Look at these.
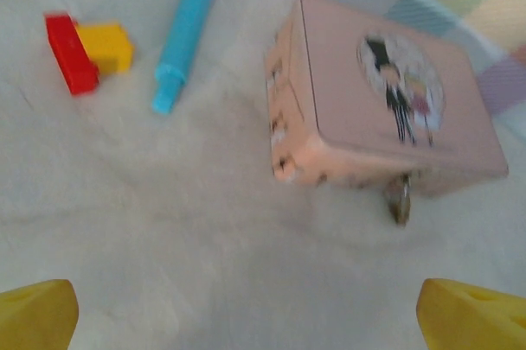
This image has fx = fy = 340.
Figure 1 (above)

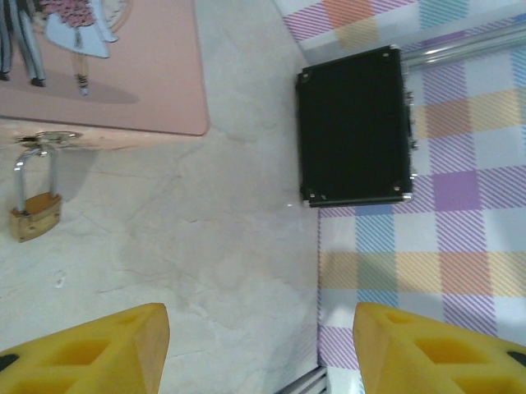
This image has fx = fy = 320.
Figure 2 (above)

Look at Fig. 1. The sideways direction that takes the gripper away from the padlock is left.
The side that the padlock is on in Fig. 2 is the left.
